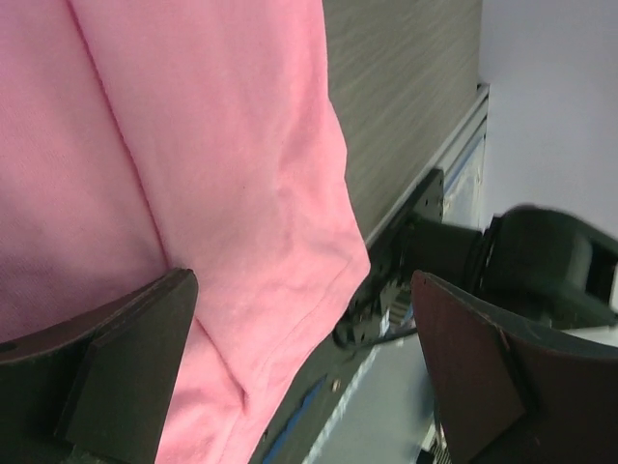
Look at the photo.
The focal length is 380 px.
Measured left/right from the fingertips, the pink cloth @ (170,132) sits 4.5 cm to the left.
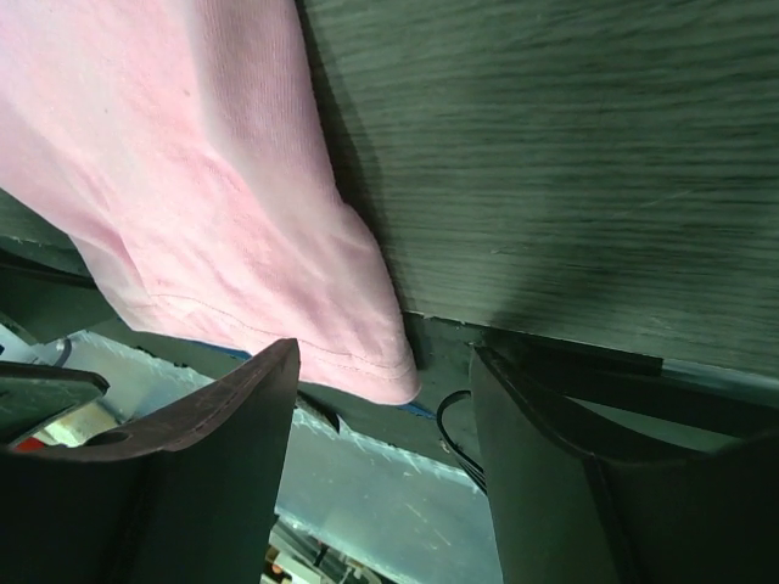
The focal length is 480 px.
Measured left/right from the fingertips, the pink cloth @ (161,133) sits 6.7 cm to the left.
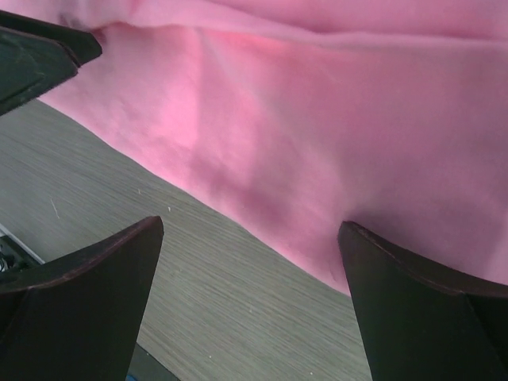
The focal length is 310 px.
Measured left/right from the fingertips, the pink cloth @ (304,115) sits 2.6 cm to the right.
